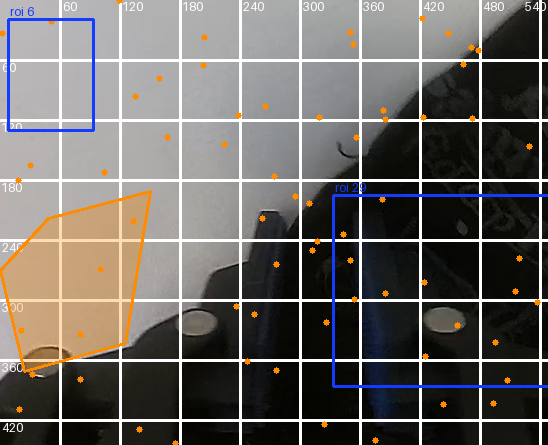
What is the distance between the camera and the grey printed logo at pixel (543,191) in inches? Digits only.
5

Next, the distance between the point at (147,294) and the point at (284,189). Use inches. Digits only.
2

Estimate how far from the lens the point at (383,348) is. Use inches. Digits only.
3

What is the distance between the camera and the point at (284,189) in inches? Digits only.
5

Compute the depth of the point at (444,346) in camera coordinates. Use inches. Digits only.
3

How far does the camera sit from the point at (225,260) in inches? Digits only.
5

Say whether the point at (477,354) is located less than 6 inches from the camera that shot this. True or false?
True

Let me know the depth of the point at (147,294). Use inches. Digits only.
6

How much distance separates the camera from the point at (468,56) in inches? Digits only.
5

